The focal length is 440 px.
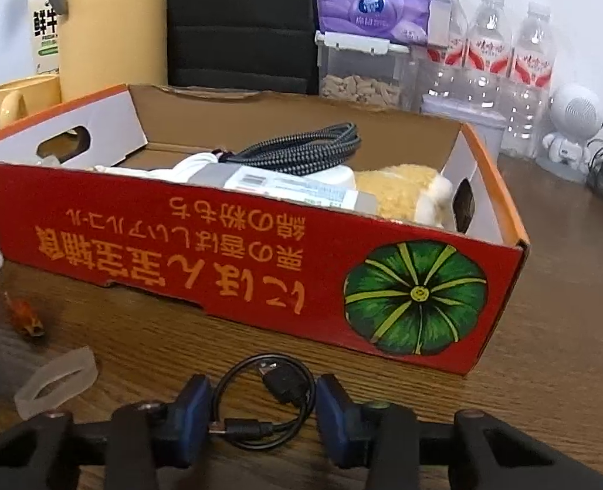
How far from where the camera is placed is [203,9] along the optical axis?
518 mm

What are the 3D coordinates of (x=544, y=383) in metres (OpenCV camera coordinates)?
(0.125, 0.067, 0.189)

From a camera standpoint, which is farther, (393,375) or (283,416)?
(393,375)

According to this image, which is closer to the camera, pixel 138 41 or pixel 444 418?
pixel 444 418

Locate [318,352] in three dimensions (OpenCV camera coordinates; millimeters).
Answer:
(8, 49, 197)

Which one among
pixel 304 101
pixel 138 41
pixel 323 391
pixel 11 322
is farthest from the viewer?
pixel 138 41

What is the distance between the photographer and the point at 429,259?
163mm

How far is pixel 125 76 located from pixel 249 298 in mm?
383

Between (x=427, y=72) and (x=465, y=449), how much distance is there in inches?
21.54

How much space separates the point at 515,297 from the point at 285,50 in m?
0.410

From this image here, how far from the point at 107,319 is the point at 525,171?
20.13 inches

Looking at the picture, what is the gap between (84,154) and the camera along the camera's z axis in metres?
0.339

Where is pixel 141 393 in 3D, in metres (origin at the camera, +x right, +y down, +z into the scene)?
(-0.066, 0.061, 0.165)

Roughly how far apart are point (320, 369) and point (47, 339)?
0.436ft

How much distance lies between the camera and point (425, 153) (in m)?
0.366

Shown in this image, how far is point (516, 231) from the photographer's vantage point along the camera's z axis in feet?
0.537

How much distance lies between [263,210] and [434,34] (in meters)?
0.386

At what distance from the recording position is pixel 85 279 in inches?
8.73

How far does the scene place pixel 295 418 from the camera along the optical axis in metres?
0.159

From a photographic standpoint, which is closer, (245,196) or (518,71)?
(245,196)

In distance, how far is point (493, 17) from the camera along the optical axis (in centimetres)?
49.9

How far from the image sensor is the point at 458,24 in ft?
1.657

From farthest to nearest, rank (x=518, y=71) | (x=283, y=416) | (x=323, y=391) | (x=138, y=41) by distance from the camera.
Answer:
1. (x=518, y=71)
2. (x=138, y=41)
3. (x=283, y=416)
4. (x=323, y=391)
